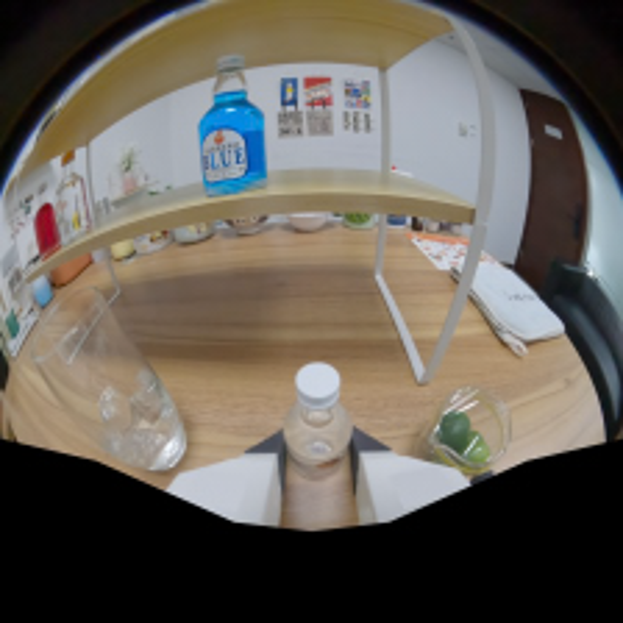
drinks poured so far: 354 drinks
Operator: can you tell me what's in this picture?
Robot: a gripper's view of a wooden table with a clear white-capped bottle between its jaws, a tall glass on the left, a small glass with green fruit on the right, and a shelf with a bottle on it.
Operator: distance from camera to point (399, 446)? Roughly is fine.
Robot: about 16 centimeters
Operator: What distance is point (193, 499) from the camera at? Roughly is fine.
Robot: about 6 centimeters
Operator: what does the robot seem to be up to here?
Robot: probably making a mixed drink
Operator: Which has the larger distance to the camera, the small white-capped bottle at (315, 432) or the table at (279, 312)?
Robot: the table
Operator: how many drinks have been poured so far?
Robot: 354 drinks
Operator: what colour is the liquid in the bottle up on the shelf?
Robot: it's bright blue.
